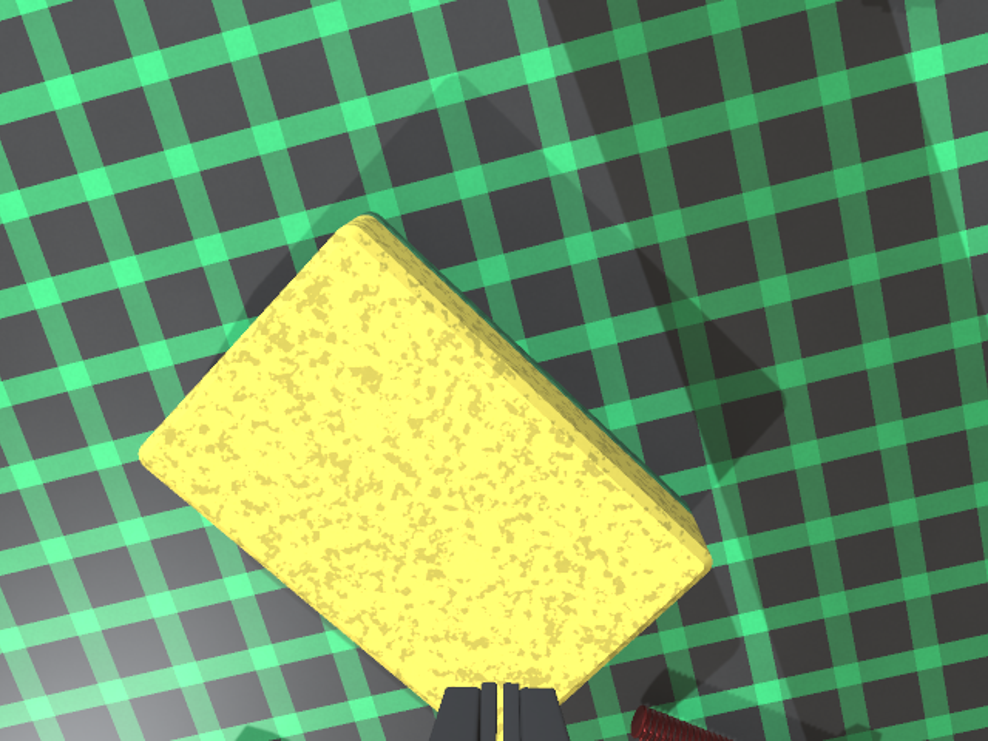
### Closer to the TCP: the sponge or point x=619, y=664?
sponge

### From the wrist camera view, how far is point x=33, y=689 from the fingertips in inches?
6.4

